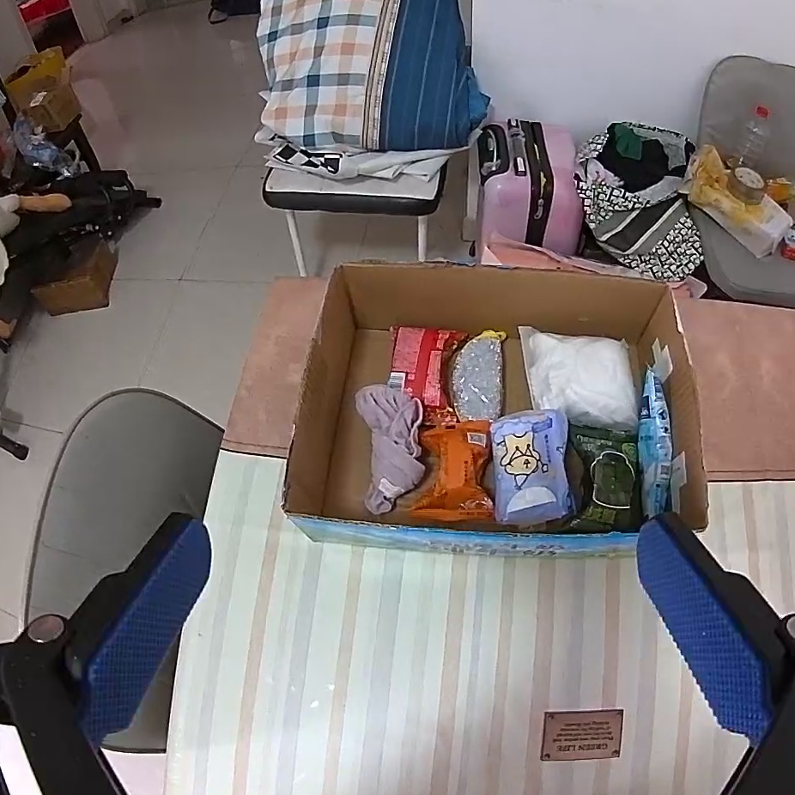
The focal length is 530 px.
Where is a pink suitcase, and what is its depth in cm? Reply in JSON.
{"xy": [524, 182], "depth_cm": 107.6}
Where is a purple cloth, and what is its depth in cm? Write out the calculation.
Pixel: (389, 447)
Edges: (385, 383), (398, 498)
Apparent size = sqrt((398 - 385)^2 + (498 - 383)^2) = 116 px
Physical size ≈ 10.7 cm
Distance from the camera = focal length * physical size / apparent size = 530 * 10.7 / 116 = 48.9 cm
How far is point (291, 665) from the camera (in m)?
0.417
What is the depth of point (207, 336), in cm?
149.7
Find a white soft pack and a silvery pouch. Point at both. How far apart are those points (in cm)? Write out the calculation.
White soft pack: at (582, 375), depth ≈ 48.6 cm
Silvery pouch: at (477, 373), depth ≈ 52.4 cm
Gap in the image plane ≈ 9.7 cm
Depth gap = 52.4 - 48.6 = 3.8 cm
Distance = sqrt(gap in the image plane^2 + depth gap^2) = sqrt(9.7^2 + 3.8^2) = 10.4 cm
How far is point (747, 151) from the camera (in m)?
1.038
